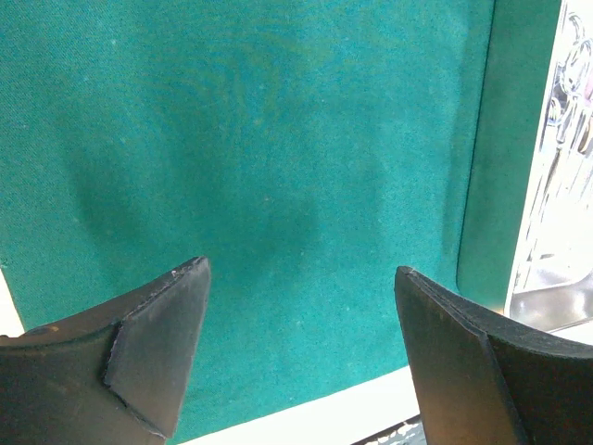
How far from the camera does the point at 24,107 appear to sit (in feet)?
0.431

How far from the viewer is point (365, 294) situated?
20.9 centimetres

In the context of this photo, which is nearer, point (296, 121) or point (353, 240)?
point (296, 121)

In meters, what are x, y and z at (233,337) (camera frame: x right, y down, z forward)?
(-0.035, 0.057, 0.185)

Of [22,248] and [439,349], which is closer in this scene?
[439,349]

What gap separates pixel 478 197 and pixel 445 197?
0.019m

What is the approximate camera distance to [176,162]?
0.509 feet

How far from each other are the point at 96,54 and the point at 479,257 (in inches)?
8.39

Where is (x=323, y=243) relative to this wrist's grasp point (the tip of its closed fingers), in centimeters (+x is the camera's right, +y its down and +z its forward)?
(1.2, -0.9, 4.2)

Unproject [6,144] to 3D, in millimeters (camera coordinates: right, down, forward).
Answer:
(-109, -30, 132)

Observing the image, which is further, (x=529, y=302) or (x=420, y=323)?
(x=529, y=302)

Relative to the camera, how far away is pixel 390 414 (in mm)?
250

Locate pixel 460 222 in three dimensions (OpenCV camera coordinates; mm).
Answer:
(98, -2, 223)

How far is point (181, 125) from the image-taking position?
15.2 centimetres

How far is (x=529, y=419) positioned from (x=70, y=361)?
80mm

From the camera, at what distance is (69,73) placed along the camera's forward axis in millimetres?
134

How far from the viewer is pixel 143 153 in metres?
0.150

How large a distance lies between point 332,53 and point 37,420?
6.58 inches

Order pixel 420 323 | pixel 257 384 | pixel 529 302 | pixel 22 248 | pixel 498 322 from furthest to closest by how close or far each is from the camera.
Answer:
1. pixel 529 302
2. pixel 257 384
3. pixel 22 248
4. pixel 420 323
5. pixel 498 322

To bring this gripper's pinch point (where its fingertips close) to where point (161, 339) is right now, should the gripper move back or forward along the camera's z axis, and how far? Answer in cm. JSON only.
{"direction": "back", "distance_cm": 4.9}

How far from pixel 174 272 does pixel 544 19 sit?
20.5 centimetres

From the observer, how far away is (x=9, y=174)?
13.5cm

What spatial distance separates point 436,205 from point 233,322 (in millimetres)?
133

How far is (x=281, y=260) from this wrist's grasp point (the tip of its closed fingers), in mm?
37

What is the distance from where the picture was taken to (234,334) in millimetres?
185

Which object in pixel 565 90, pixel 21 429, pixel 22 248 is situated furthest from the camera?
pixel 565 90

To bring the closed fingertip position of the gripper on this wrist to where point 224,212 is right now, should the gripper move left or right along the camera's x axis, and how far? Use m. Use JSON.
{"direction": "left", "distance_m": 0.035}
